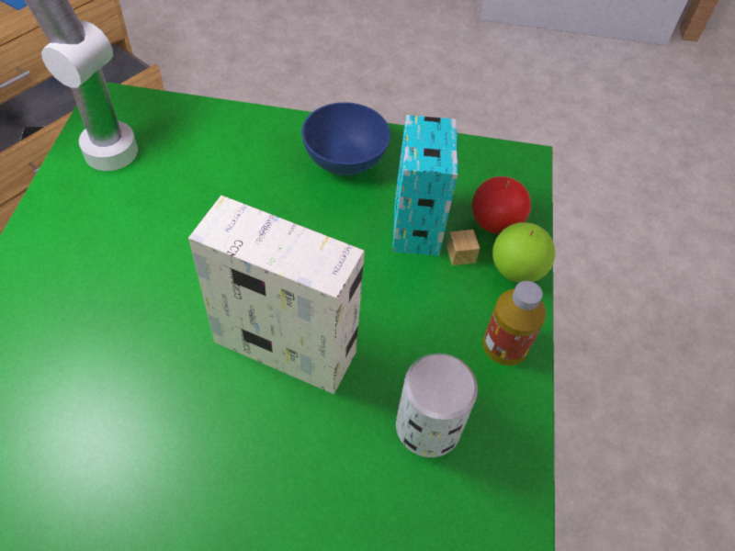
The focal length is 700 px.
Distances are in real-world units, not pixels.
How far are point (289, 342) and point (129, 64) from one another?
1357mm

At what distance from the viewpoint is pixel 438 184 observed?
2.701 feet

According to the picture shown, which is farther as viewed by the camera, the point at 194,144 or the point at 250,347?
the point at 194,144

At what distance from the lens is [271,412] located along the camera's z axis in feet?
2.607

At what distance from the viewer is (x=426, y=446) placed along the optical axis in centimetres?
74.6

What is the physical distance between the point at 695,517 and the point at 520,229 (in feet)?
3.974

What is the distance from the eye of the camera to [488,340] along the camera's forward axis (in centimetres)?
83.7

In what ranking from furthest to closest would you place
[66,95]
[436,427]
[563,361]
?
[563,361], [66,95], [436,427]

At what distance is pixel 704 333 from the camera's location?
79.30 inches

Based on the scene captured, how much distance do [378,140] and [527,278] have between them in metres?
0.308

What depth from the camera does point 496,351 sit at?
831 mm

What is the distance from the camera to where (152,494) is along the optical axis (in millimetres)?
735

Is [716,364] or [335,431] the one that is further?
[716,364]

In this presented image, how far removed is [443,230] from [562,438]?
1.106 metres

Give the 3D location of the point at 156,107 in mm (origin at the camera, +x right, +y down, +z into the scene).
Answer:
(-322, -256, 1071)

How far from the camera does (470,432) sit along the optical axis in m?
0.793

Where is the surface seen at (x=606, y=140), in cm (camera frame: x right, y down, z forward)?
(83.9, -47.2, 245.7)
